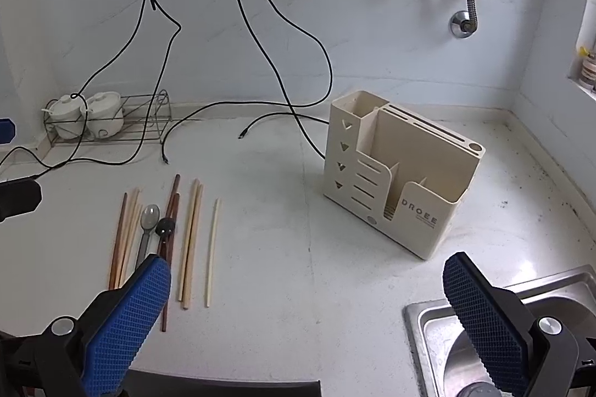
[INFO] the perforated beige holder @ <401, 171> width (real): 0.207 meters.
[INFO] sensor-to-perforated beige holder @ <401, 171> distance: 0.474 meters.
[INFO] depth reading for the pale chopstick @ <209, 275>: 0.424 meters.
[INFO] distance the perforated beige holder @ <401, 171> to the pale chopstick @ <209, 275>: 0.306 meters.
